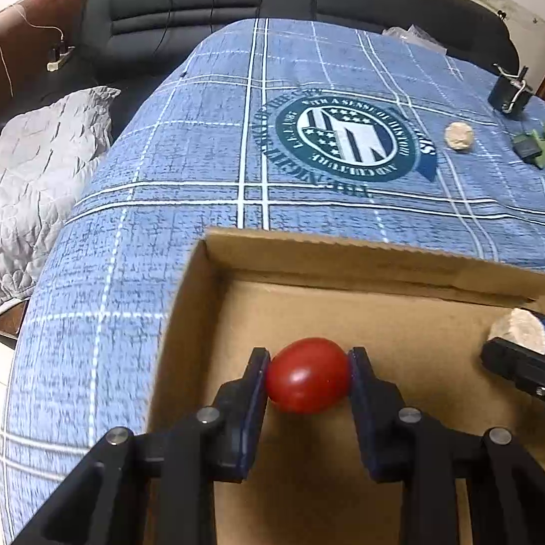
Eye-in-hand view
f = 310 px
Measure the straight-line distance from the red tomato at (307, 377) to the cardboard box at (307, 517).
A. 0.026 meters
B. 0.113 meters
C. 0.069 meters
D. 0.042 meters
C.
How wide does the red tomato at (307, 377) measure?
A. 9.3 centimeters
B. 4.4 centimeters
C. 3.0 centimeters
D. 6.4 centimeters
C.
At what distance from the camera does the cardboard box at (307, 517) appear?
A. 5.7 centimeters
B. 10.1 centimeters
B.
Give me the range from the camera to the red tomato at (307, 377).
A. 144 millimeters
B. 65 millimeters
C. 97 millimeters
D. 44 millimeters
C.
